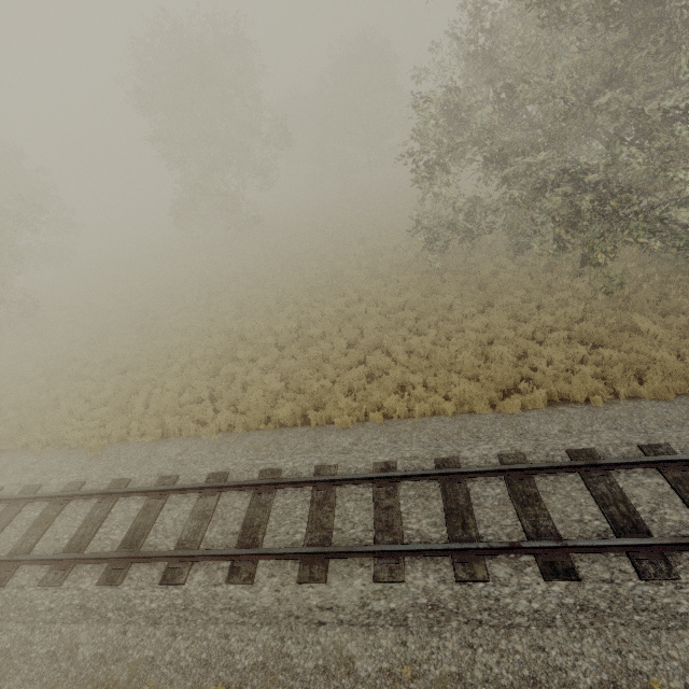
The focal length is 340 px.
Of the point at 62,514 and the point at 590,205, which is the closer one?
the point at 62,514

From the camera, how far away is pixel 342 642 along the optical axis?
553 centimetres

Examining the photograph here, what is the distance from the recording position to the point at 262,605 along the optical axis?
19.9 feet

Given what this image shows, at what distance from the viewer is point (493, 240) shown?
19.5 metres

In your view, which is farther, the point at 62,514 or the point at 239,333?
the point at 239,333

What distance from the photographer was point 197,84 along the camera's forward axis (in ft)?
77.2

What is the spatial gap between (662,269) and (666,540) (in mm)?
12078

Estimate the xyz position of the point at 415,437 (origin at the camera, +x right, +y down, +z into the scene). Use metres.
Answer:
(1.78, 2.35, 8.69)

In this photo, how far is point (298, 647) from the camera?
558 cm

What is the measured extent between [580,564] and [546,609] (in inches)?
38.3

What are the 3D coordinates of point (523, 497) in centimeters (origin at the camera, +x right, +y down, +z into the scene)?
(349, 299, 671)

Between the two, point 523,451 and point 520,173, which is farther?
point 520,173

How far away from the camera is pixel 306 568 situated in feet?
20.9

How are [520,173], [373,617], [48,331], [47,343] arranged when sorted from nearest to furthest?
[373,617], [520,173], [47,343], [48,331]

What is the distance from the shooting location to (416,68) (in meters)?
15.5

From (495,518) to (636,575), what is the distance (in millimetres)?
2084

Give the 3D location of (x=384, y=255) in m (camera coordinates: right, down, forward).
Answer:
(2.45, -5.39, 20.92)

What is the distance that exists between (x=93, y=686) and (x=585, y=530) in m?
8.72

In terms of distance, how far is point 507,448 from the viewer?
777 centimetres

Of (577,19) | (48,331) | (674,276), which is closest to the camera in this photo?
(577,19)

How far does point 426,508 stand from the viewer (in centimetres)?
694

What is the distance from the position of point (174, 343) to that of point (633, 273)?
19.2 meters
